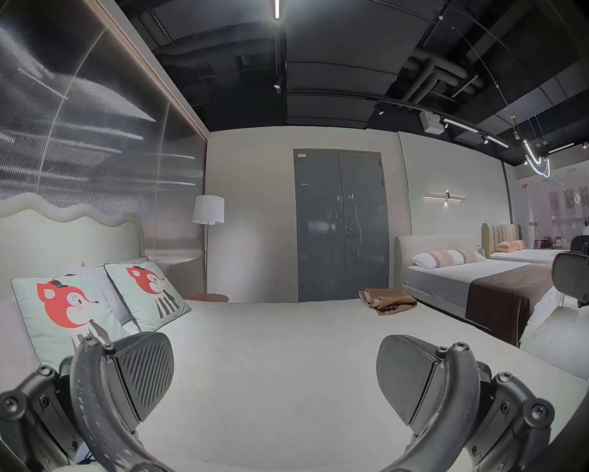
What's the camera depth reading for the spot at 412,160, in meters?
3.05 m

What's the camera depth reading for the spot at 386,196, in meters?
3.01 m

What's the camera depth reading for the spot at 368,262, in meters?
2.98 m

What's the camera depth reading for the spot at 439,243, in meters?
2.80 m

